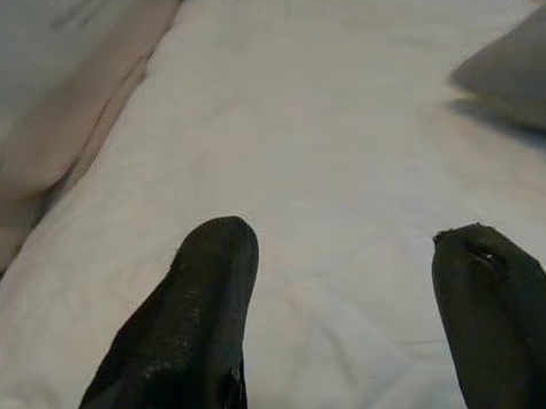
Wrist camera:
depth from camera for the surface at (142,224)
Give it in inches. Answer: 18.7 inches.
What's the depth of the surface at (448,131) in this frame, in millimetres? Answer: 530 millimetres.
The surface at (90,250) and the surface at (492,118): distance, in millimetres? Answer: 463 millimetres.
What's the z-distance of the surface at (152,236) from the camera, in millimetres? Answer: 459 millimetres.
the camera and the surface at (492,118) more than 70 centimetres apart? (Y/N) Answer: N.
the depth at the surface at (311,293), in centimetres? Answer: 38.0 centimetres.
